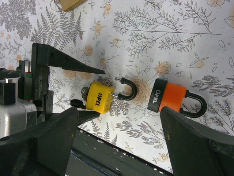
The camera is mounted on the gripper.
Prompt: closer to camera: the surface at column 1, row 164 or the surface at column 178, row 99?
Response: The surface at column 1, row 164

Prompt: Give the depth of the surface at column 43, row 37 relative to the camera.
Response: 34.4 cm

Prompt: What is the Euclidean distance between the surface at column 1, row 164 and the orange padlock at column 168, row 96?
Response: 18.7 cm

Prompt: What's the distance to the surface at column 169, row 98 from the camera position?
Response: 20.7 cm

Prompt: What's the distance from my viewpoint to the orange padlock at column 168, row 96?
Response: 20.7 cm

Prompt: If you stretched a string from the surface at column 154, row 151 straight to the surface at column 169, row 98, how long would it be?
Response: 9.8 cm

